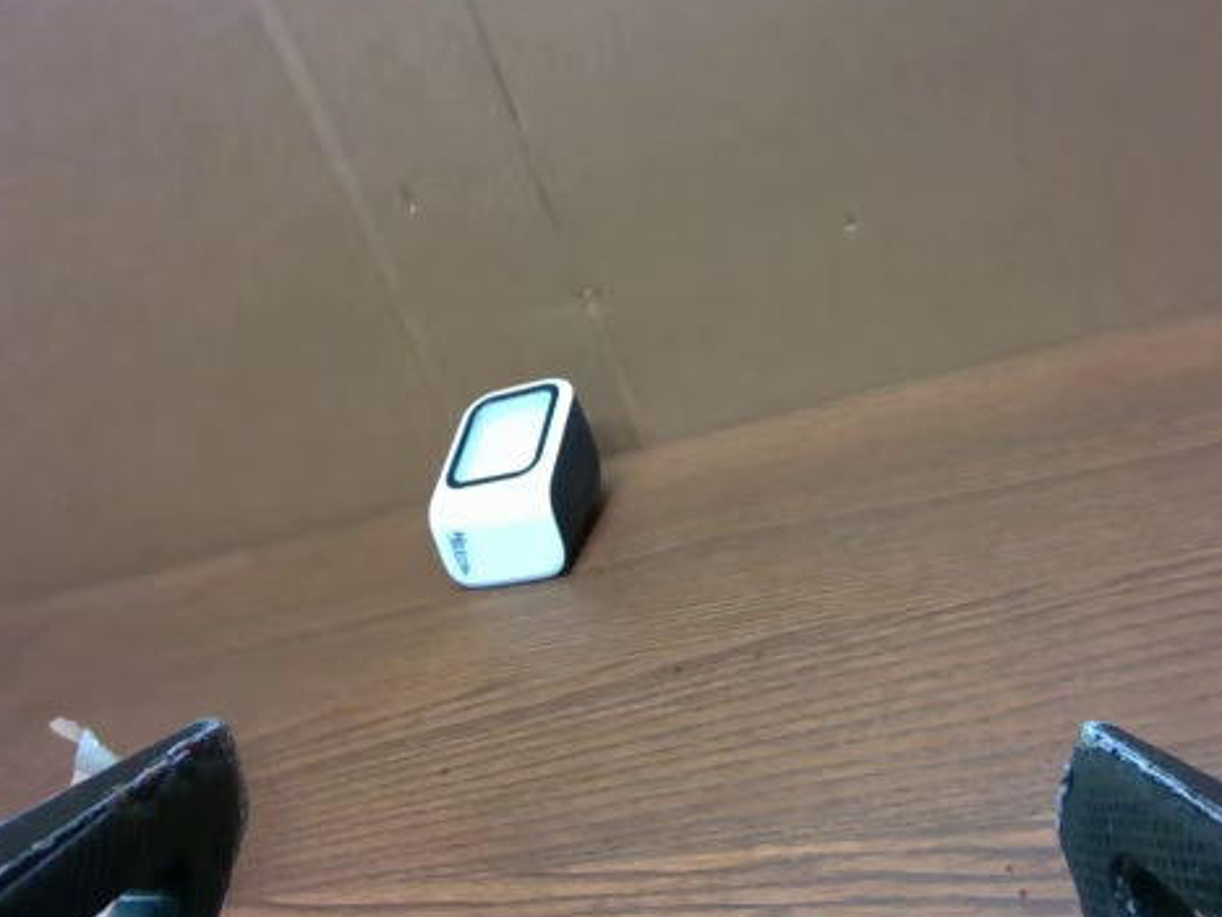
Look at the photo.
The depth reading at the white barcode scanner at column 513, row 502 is 515 mm.
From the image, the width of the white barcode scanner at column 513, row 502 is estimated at 116 mm.
